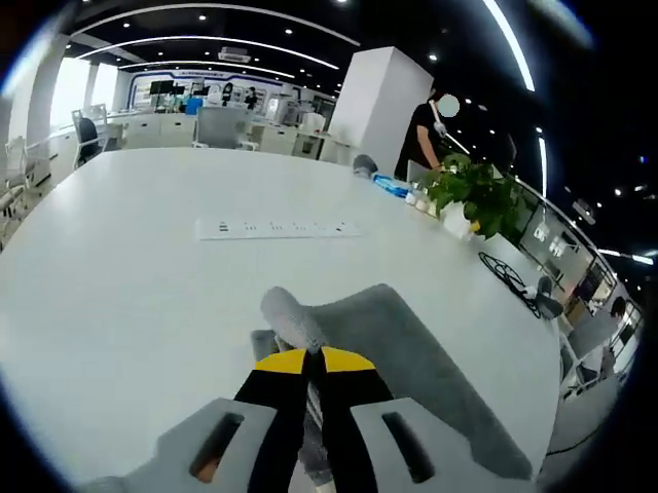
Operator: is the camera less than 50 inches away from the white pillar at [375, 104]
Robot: No.
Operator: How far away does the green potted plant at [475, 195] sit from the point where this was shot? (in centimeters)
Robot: The green potted plant at [475, 195] is at a depth of 54.5 centimeters.
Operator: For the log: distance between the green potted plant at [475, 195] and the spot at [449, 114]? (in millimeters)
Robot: The real-world distance between the green potted plant at [475, 195] and the spot at [449, 114] is approximately 1267 millimeters.
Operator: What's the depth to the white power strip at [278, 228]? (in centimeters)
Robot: The distance from the camera to the white power strip at [278, 228] is 34.6 centimeters.
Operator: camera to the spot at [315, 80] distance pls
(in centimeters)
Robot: The range from the camera to the spot at [315, 80] is 498.2 centimeters.
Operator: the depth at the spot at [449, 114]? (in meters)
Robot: Seen from the camera, the spot at [449, 114] lies at a depth of 1.258 meters.
